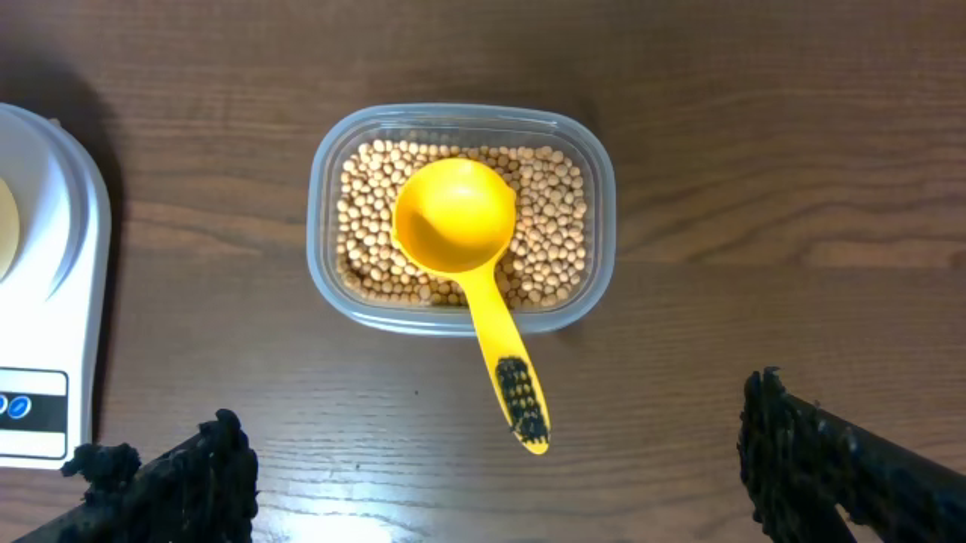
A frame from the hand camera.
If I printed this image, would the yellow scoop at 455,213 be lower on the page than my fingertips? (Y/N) N.
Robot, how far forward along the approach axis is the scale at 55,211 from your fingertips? 0.199 meters in the pointing direction.
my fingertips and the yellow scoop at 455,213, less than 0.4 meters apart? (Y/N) Y
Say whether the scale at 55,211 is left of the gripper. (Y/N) Y
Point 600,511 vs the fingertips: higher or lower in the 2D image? In the 2D image, point 600,511 appears lower than the fingertips.
